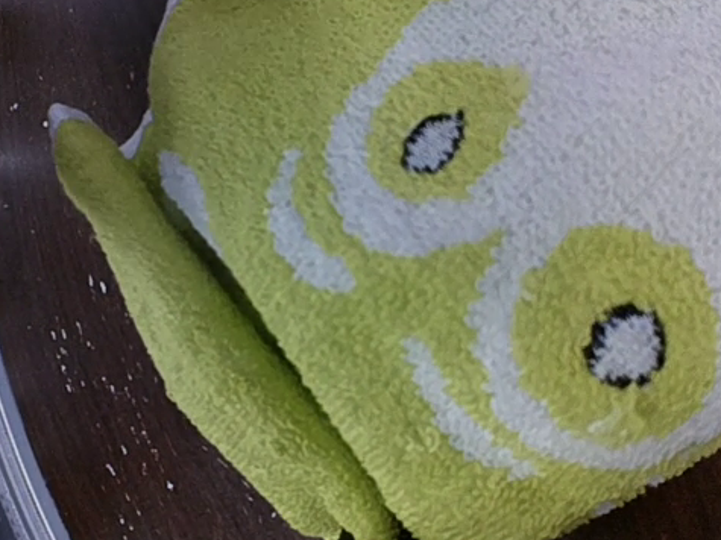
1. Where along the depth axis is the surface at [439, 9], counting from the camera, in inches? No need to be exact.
3 inches
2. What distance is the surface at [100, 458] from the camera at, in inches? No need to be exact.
7 inches
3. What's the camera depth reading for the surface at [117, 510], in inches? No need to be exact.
7 inches
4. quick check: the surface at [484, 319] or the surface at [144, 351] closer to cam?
the surface at [484, 319]
